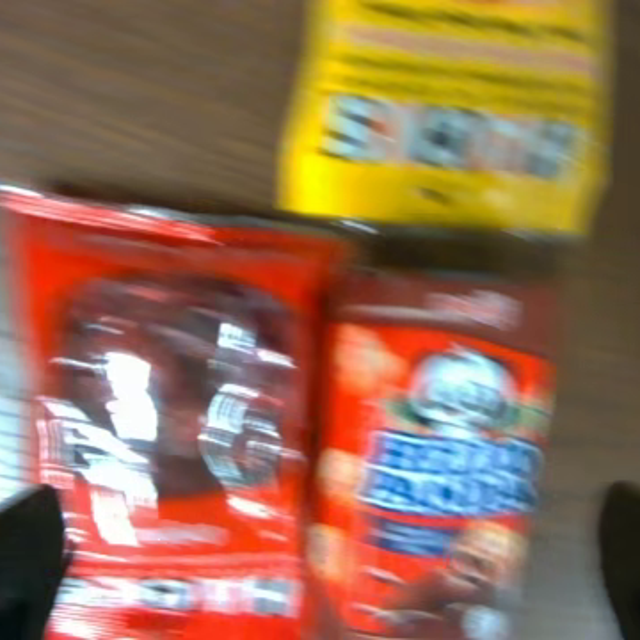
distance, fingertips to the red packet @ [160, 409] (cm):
10.7
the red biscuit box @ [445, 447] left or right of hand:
right
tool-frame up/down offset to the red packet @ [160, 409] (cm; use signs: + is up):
-3.4
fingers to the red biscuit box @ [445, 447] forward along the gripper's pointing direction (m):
0.086
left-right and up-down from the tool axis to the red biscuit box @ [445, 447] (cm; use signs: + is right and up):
4.0, -4.8
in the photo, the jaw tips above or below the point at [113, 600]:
above
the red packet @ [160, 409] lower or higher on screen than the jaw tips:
higher
